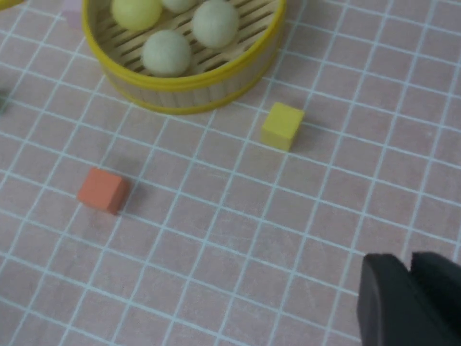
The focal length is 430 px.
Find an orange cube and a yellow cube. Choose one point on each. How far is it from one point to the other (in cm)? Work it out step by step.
Orange cube: pixel (102, 192), depth ≈ 44.9 cm
Yellow cube: pixel (282, 124), depth ≈ 44.7 cm
Difference in the image plane ≈ 19.8 cm
Depth difference = 44.9 − 44.7 = 0.2 cm
Straight-line distance = √(difference in the image plane² + depth difference²) = √(19.8² + 0.2²) = 19.8 cm
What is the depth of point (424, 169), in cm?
45.4
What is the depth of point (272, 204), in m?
0.457
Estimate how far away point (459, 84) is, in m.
0.478
